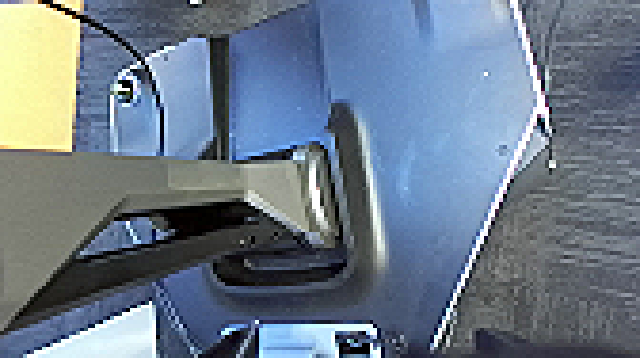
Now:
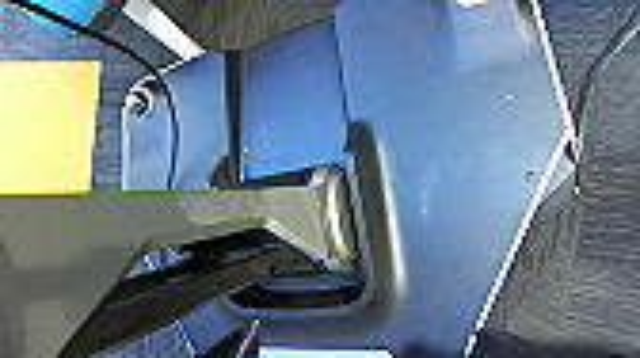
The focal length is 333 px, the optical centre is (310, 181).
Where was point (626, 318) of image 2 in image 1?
[606, 293]
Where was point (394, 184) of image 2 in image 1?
[374, 162]
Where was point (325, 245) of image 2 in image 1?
[306, 219]
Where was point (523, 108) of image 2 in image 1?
[497, 84]
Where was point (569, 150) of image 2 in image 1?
[542, 124]
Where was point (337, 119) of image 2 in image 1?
[320, 101]
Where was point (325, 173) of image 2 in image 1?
[306, 151]
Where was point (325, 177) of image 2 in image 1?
[306, 154]
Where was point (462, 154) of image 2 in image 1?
[440, 130]
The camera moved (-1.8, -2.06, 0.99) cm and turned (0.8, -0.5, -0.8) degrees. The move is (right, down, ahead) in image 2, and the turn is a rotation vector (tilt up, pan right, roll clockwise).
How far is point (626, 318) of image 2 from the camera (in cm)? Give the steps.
In image 1: (606, 293)
Lens distortion: small
Without the rotation = (606, 293) rotated by (-0.8, 0.5, 0.8) degrees = (611, 303)
Shift in x = 611 - 626 = -15 px
Pixels from centre = 611 - 310 = 301 px
Depth = (focal length · move right - pixels from centre · move ahead) / shift = (333 · (-1.8) - 301 · 0.99) / (-15) = (-599.4 - 297.99) / (-15) = -897.39 / (-15) = 59.8 cm
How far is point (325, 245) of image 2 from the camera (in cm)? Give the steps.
In image 1: (306, 219)
Lens distortion: small
Without the rotation = (306, 219) rotated by (-0.8, 0.5, 0.8) degrees = (308, 224)
Shift in y = 224 - 245 = -21 px
Pixels from centre = 224 - 181 = 43 px
Depth = (focal length · move down - pixels from centre · move ahead) / shift = (333 · (-2.06) - 43 · 0.99) / (-21) = (-685.98 - 42.57) / (-21) = -728.55 / (-21) = 34.7 cm
